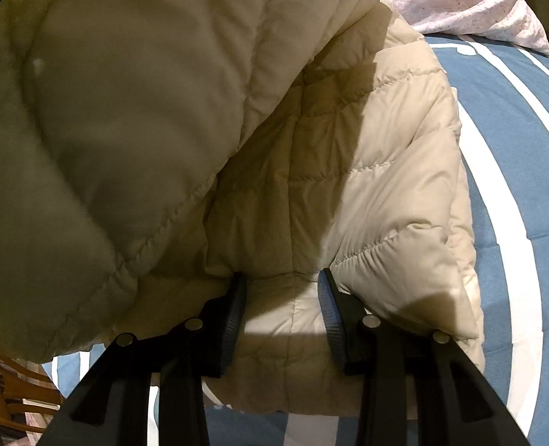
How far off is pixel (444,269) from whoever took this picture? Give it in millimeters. Roughly 67 mm from the viewpoint.
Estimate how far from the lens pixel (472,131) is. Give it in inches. I'd say 4.9 in.
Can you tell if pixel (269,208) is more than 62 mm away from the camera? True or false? True.
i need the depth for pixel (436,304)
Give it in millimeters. I'd estimate 67 mm.
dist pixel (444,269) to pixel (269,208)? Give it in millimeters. Close to 86 mm.
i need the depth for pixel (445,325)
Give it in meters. The depth is 0.064 m.
